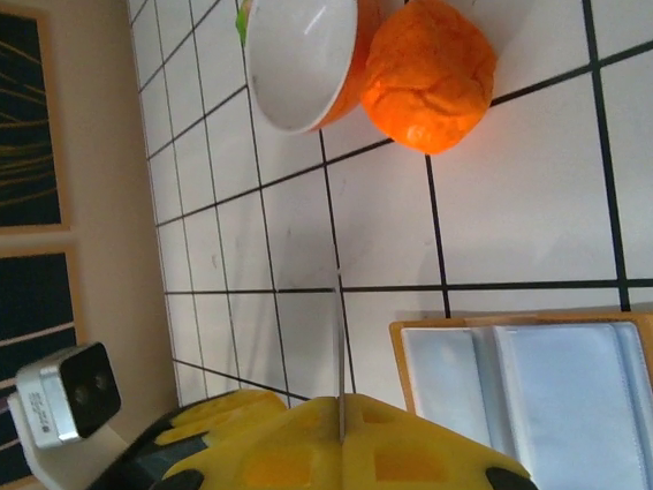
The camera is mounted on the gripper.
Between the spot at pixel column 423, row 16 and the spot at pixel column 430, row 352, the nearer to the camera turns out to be the spot at pixel column 423, row 16.
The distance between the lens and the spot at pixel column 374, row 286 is thirty-three centimetres.
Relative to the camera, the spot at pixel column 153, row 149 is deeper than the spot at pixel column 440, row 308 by thirty-seven centimetres.
